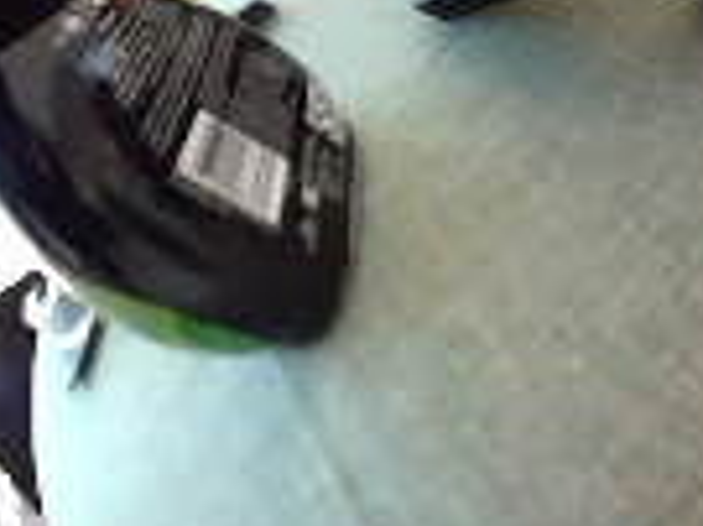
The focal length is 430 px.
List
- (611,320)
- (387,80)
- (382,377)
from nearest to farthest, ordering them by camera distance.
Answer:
(611,320), (382,377), (387,80)

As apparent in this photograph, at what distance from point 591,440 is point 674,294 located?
1.47 inches

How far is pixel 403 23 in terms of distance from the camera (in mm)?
184

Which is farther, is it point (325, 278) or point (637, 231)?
point (325, 278)

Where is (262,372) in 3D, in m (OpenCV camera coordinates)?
(-0.033, 0.040, 0.153)

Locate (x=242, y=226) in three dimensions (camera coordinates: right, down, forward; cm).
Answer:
(-2.9, -1.0, 11.3)

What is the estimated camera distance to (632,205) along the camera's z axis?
9.0cm

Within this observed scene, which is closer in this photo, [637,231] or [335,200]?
[637,231]

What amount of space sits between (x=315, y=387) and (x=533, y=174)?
0.310 feet

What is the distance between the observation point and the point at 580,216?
0.322 feet

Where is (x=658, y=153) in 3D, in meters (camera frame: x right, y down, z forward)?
(0.076, -0.029, 0.087)

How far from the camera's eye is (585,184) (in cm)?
10.0

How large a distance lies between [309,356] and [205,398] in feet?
0.213

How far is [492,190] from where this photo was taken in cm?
11.9

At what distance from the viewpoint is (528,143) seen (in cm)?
11.6

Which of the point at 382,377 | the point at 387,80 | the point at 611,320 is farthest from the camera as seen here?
the point at 387,80

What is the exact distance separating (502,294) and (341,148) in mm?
83

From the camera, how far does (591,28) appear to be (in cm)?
11.0

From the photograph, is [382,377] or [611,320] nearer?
[611,320]

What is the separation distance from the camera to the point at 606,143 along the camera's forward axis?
98 millimetres

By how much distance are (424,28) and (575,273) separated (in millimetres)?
131

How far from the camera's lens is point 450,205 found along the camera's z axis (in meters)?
0.127

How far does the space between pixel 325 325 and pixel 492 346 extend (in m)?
0.058
